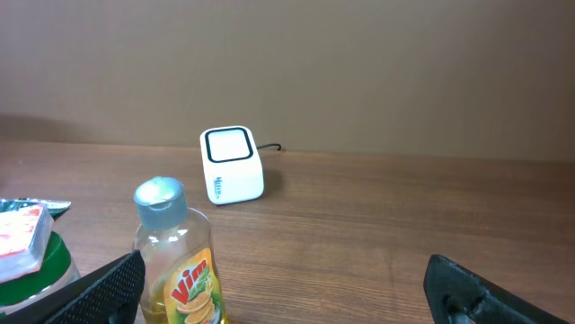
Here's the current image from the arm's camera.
Query: What's the 3D distance point (493, 175) to point (397, 278) in mm?
Result: 339 mm
Query: Does point (18, 152) fall at a range of less than 450 mm from the camera?
Result: No
Query: Judge whether point (493, 175) lies more than 900 mm away from the camera.
Result: No
Query: Judging from the image, how far is point (127, 246) from point (109, 41) in mm?
Result: 449 mm
Query: How big is the depth gap between point (19, 190) and point (544, 250) in mm?
Result: 156 mm
Query: Find the distance between point (127, 246) and the camera. In mm, please.
Result: 379 mm
Query: the depth at point (109, 41) in mm?
Result: 599 mm
Query: How far does point (397, 278) lie from the point of view of this shot in mm?
Result: 324 mm
